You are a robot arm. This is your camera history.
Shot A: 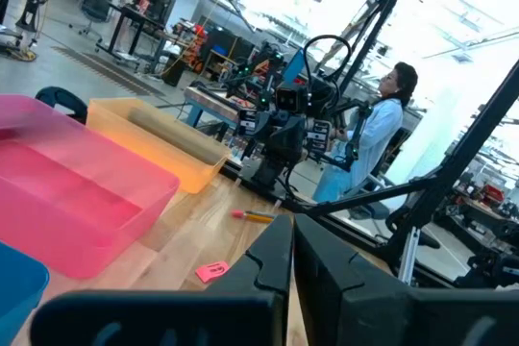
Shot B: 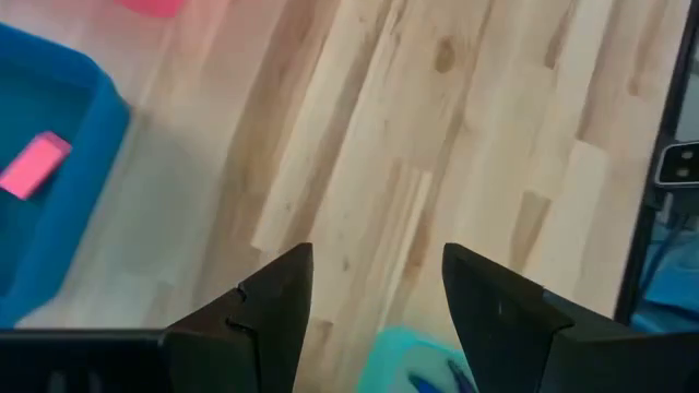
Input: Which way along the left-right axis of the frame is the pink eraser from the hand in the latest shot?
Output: Left.
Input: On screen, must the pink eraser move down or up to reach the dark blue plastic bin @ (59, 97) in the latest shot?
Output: Up.
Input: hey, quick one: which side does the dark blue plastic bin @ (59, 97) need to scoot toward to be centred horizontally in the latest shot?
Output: Right.
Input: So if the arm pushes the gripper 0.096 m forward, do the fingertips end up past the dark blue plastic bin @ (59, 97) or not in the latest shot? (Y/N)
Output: N.
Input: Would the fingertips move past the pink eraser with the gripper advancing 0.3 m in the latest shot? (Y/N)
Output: Y.
